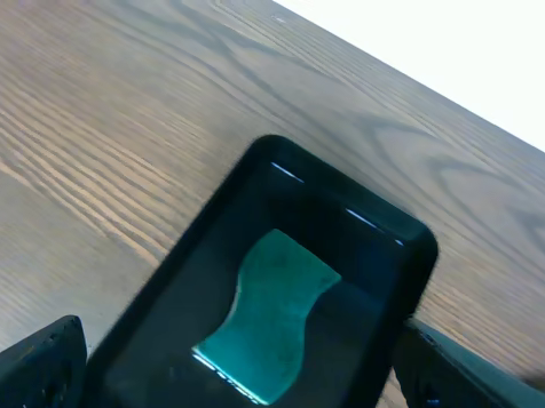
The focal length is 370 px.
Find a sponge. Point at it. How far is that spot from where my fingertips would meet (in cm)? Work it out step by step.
Where the fingertips would meet: at (237, 337), depth ~ 9.5 cm
Sponge: at (252, 350), depth ~ 27.2 cm
Ahead = object depth - fingertip depth = 27.2 - 9.5 = 17.7 cm
Right of the fingertips ~ 0.9 cm
Down from the fingertips ~ 7.2 cm
Total distance = sqrt(ahead**2 + right**2 + down**2) = sqrt(17.7**2 + 0.9**2 + 7.2**2) = 19.1 cm
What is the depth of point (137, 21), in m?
0.41
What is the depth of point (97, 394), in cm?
27.1
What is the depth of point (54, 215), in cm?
32.1
